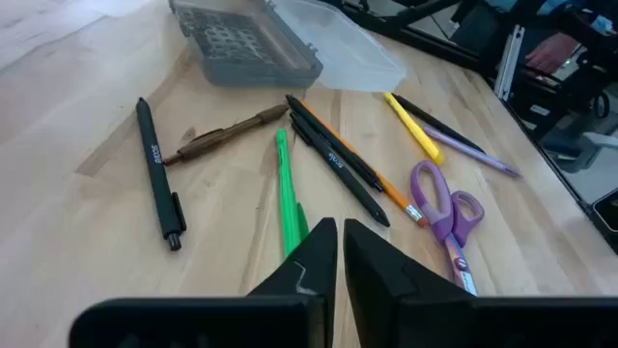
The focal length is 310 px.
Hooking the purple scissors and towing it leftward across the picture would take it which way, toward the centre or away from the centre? toward the centre
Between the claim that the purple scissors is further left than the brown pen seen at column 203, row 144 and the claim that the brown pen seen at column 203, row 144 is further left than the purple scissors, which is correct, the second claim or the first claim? the second claim
